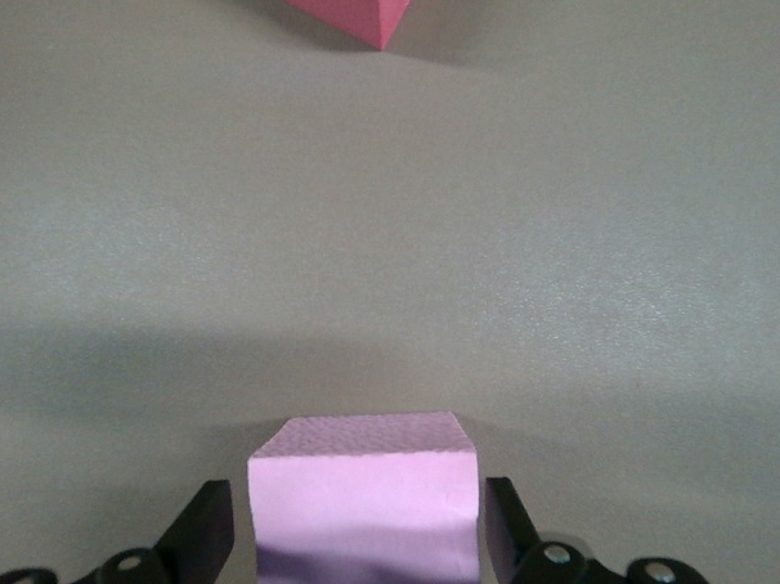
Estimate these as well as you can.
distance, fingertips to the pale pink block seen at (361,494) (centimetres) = 4.7
